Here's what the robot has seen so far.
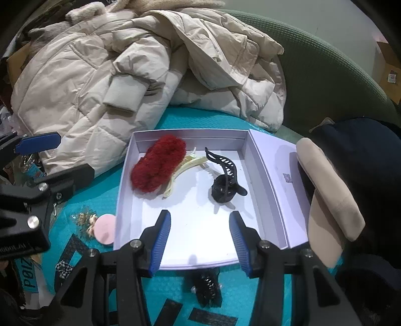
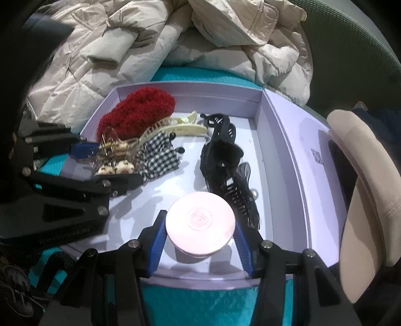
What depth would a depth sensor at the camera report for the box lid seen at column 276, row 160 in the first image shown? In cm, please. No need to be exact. 25 cm
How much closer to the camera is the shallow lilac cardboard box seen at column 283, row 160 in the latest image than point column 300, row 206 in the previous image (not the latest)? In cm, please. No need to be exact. 7 cm
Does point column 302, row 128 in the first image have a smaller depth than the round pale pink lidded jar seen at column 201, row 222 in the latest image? no
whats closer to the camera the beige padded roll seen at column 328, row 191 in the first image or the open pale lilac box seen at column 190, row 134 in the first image the beige padded roll
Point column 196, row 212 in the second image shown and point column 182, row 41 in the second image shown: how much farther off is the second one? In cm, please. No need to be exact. 10 cm
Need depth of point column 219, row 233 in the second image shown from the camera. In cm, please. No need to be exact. 10 cm
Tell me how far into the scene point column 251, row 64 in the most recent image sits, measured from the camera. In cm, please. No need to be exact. 23 cm
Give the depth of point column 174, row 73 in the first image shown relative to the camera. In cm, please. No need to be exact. 26 cm
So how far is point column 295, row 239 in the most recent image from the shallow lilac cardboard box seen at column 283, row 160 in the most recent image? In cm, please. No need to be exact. 8 cm
